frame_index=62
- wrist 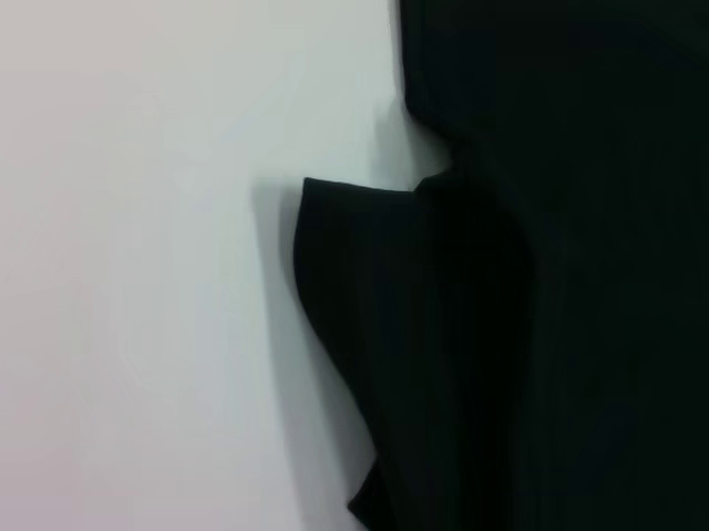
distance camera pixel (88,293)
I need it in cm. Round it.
21 cm
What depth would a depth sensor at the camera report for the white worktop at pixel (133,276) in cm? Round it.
22 cm
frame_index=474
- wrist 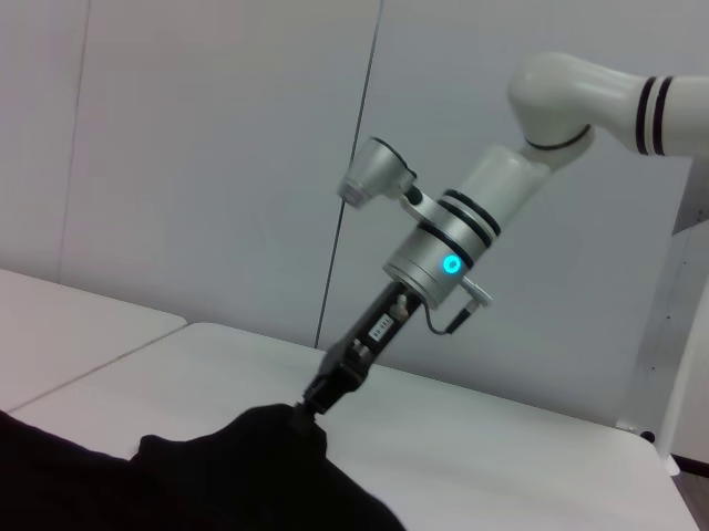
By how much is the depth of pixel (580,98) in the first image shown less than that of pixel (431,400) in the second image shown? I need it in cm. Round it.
39 cm
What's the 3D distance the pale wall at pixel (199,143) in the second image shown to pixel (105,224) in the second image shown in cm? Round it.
17 cm
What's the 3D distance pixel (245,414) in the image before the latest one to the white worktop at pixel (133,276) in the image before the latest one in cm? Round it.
6 cm
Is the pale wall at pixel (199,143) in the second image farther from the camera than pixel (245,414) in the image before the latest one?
yes
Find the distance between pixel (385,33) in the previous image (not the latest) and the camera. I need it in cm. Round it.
33 cm
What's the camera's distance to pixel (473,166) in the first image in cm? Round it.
30 cm
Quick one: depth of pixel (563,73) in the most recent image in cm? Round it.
50 cm
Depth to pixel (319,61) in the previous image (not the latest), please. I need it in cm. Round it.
30 cm
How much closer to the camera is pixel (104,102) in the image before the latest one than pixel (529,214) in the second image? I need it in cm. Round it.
56 cm
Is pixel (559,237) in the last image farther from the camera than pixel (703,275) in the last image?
no
